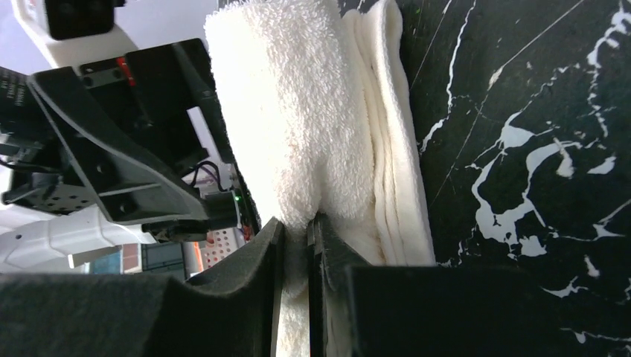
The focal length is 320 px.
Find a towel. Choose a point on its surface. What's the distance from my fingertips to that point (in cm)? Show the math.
Where the fingertips would meet: pixel (298, 219), depth ~ 14.9 cm
Towel: pixel (309, 74), depth ~ 12.6 cm
Forward = object depth - fingertip depth = 12.6 - 14.9 = -2.3 cm
Right of the fingertips ~ 0.6 cm
Down from the fingertips ~ -5.9 cm
Straight-line distance = sqrt(forward**2 + right**2 + down**2) = sqrt((-2.3)**2 + 0.6**2 + (-5.9)**2) = 6.4 cm
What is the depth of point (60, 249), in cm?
44.0
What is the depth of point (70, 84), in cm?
18.6
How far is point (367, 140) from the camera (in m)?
0.132
